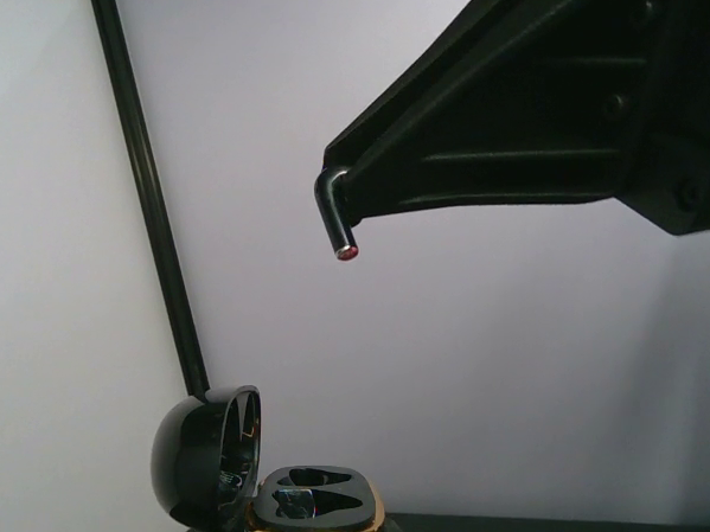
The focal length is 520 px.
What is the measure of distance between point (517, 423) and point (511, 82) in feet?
2.07

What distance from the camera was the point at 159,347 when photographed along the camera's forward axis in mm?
819

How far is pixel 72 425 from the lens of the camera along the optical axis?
65.3cm

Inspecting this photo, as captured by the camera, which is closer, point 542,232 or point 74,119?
point 542,232

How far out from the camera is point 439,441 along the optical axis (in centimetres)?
72.5

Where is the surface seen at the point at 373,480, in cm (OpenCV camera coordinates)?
(2.7, 32.1, 77.3)

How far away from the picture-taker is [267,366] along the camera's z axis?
82.0cm

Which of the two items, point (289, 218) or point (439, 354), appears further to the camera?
point (289, 218)

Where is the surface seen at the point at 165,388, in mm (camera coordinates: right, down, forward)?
(-309, 199, 814)

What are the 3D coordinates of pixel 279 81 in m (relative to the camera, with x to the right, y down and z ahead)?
(-0.111, -0.267, 0.739)

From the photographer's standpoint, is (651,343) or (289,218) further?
(289,218)

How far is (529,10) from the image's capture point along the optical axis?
118 millimetres

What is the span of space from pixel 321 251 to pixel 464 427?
12.26 inches

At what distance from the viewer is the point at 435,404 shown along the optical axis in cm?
72.0

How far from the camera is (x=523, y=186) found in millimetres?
139

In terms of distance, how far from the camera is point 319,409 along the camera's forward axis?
2.603 feet

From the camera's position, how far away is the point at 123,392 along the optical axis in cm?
73.7

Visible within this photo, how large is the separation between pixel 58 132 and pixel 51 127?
0.01m

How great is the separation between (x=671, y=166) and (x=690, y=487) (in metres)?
0.64

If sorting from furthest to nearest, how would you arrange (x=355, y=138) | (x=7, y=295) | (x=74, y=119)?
(x=74, y=119) → (x=7, y=295) → (x=355, y=138)

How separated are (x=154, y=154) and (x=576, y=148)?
0.83 m

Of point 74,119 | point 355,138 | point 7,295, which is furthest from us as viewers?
point 74,119

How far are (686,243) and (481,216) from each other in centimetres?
21.7
